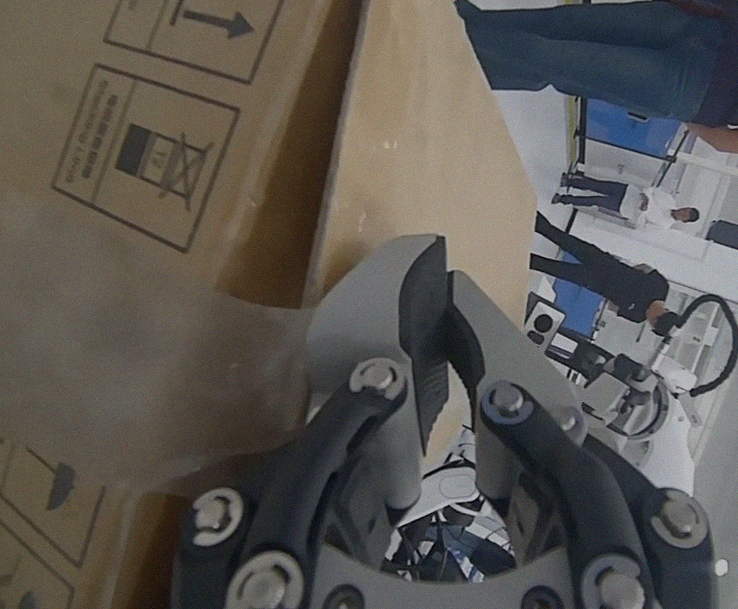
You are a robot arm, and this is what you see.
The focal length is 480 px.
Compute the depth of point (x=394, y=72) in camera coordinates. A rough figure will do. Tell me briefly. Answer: The range from the camera to point (x=394, y=72) is 12 centimeters.
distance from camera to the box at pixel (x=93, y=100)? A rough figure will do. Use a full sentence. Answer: The camera depth at the box at pixel (x=93, y=100) is 12 centimeters.
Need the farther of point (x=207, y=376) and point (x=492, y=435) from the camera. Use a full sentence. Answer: Of point (x=207, y=376) and point (x=492, y=435), the more distant from the viewpoint is point (x=207, y=376).
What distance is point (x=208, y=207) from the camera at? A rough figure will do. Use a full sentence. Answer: Relative to the camera, point (x=208, y=207) sits at a depth of 10 centimeters.
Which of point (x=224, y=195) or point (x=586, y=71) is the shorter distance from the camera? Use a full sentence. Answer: In the comparison between point (x=224, y=195) and point (x=586, y=71), the closer to the camera is point (x=224, y=195).
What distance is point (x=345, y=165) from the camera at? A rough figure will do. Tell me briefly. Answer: Point (x=345, y=165) has a depth from the camera of 11 centimeters.
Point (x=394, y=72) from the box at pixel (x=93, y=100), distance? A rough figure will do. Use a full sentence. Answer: The direct distance between point (x=394, y=72) and the box at pixel (x=93, y=100) works out to 7 centimeters.
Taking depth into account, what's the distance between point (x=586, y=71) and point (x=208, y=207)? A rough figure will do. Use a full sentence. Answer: A straight line from point (x=586, y=71) to point (x=208, y=207) would be 161 centimeters long.
